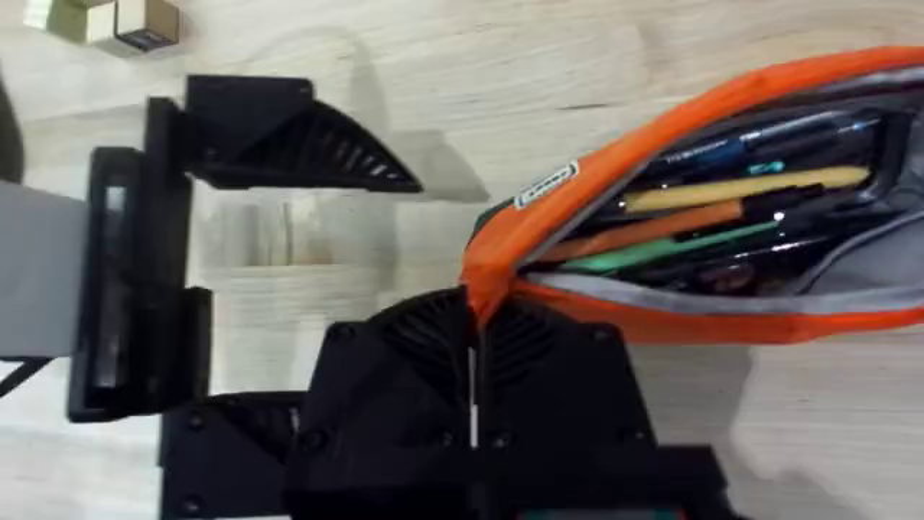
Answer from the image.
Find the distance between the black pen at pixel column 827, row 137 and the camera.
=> about 242 millimeters
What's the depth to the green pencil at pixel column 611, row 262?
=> about 242 millimeters
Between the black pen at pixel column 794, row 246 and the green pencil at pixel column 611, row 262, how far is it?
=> about 83 millimeters
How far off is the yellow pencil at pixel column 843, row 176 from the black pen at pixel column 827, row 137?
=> about 19 millimeters
